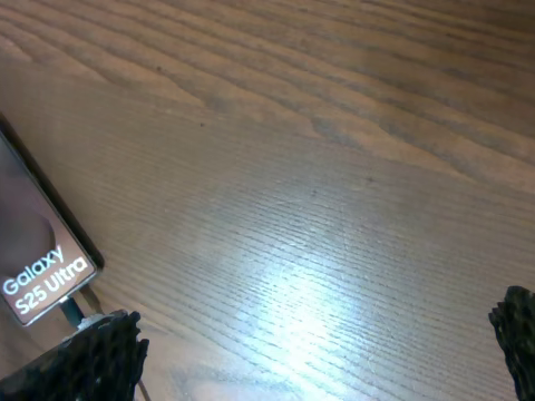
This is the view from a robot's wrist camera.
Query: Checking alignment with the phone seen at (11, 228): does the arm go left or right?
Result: left
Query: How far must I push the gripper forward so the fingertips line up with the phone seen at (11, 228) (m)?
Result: 0.193
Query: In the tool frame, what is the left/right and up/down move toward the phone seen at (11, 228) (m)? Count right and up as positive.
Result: [-0.251, -0.079]
